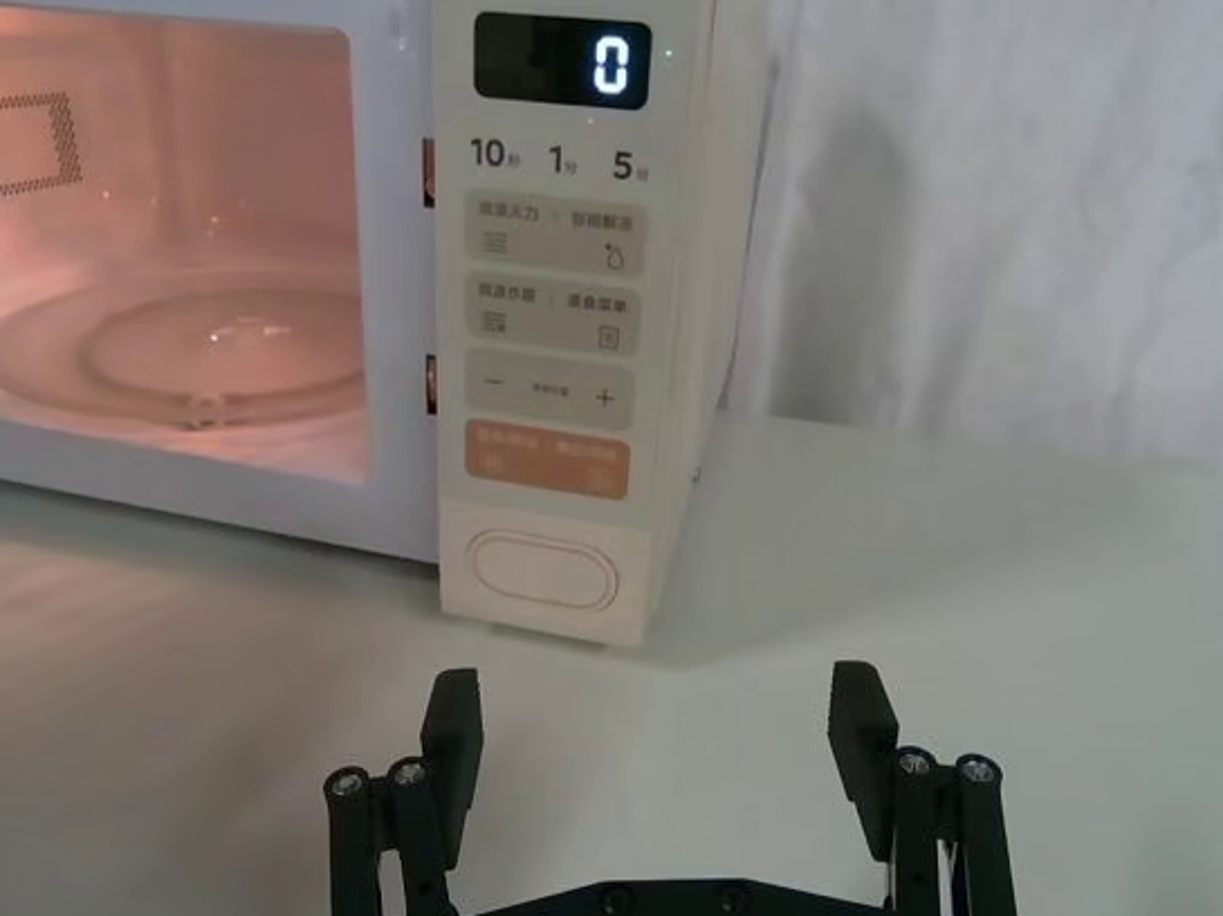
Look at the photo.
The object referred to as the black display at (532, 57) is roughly 5 centimeters long.
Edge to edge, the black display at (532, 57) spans 2 centimeters.
